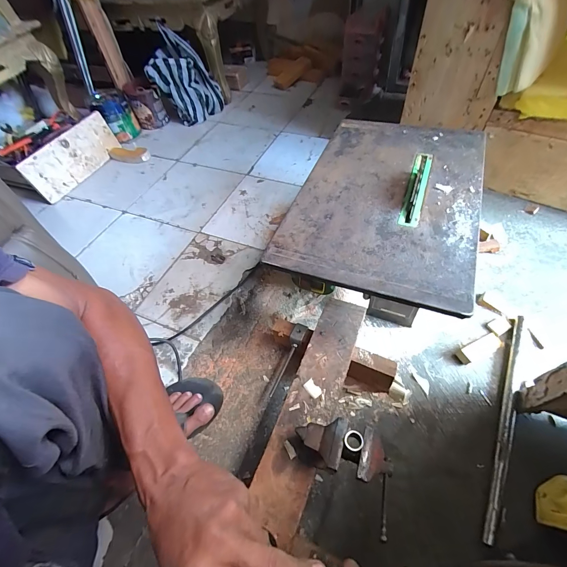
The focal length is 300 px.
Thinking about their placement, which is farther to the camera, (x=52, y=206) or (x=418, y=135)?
(x=52, y=206)

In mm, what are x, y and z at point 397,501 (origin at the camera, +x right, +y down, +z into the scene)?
(189, 360, 496)

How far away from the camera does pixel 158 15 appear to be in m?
1.047

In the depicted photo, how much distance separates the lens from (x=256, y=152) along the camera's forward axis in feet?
3.554

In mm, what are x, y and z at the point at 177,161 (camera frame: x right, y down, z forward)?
(-387, -448, 1089)

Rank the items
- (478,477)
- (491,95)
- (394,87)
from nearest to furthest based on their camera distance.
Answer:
(478,477) < (491,95) < (394,87)

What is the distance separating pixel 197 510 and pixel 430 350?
0.539 meters

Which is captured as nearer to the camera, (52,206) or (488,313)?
(488,313)

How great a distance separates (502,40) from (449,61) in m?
0.110

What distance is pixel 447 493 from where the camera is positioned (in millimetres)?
486

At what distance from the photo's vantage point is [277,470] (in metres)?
0.437

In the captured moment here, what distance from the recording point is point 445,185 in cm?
56.3

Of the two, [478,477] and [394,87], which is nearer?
[478,477]

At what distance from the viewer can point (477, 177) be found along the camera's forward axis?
1.847 ft

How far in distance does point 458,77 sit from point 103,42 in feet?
3.924

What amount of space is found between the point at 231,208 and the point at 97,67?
2.777ft

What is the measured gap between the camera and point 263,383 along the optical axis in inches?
24.69

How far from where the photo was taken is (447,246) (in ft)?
1.566

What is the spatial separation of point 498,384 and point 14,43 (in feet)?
5.397

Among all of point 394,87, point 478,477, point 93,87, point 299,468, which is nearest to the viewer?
point 299,468

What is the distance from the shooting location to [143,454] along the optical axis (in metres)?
0.291

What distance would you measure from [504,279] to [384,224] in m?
0.402

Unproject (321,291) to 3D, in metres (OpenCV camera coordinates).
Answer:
(0.070, 0.014, 0.555)
